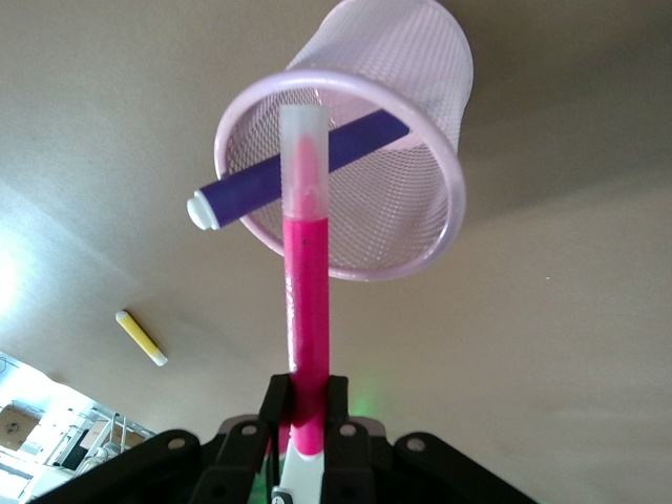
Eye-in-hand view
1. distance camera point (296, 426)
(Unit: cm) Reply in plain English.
Measured from the camera, point (296, 426) is 14.7 cm away.
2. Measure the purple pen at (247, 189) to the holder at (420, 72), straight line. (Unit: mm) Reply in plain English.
A string stretched from the purple pen at (247, 189) to the holder at (420, 72) would measure 74 mm.
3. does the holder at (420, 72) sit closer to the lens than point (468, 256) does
yes
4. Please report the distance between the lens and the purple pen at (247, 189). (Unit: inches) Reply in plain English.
In this image, the depth of the purple pen at (247, 189) is roughly 5.6 in.
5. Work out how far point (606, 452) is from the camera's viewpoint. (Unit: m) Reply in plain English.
The z-distance from the camera to point (606, 452) is 0.426 m.
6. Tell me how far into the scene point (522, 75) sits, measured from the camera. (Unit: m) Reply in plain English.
Relative to the camera, point (522, 75) sits at a depth of 0.185 m.
